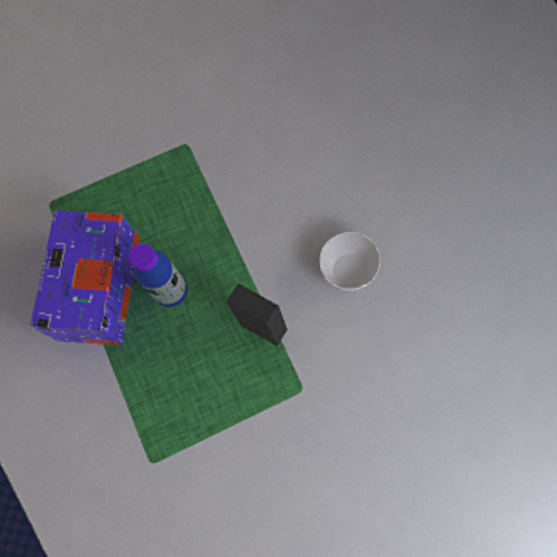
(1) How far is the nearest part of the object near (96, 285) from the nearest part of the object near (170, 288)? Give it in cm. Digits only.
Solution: 3.1
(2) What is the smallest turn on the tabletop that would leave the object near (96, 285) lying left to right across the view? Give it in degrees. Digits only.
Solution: 84
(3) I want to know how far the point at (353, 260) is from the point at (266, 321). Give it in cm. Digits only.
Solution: 19.6
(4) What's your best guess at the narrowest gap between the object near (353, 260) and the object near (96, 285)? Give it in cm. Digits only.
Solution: 25.7
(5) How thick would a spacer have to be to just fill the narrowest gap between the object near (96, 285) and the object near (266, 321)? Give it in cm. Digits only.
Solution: 15.7
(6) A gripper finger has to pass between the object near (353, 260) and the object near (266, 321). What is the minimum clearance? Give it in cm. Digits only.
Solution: 7.8
